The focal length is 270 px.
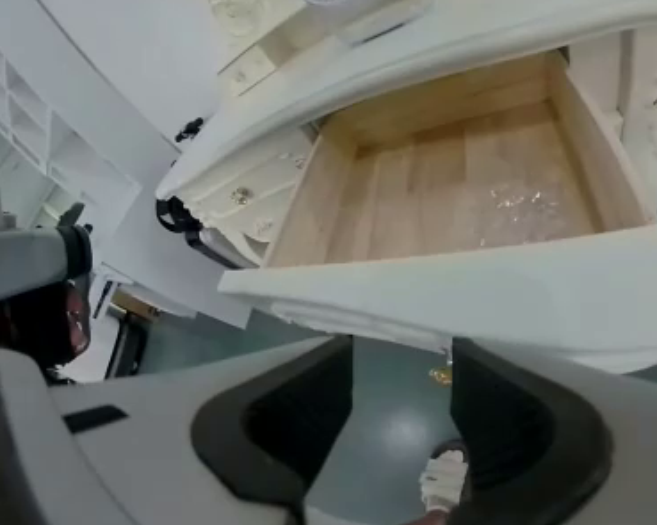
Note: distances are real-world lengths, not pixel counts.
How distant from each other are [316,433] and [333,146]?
1.155 ft

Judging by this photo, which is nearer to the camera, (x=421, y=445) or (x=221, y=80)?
(x=221, y=80)

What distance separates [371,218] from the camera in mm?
325

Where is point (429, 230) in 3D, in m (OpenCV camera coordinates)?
(0.104, -0.032, 0.263)

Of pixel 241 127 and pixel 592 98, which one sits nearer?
pixel 592 98

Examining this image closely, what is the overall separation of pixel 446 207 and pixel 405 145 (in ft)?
0.46

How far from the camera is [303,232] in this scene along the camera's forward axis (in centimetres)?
31.4

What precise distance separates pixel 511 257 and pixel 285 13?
644mm

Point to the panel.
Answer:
(552, 289)

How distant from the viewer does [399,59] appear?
0.20 m

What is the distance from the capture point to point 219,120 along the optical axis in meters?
0.62

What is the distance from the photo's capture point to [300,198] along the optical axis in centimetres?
31.3

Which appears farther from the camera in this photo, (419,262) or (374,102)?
(374,102)

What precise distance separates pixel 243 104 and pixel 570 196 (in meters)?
0.63

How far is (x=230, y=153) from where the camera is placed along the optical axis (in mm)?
420

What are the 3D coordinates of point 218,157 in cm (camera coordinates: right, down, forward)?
(-19.3, -16.8, 43.7)

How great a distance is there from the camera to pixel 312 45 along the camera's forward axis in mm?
504

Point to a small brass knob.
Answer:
[440, 374]

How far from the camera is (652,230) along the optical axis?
6.2 centimetres
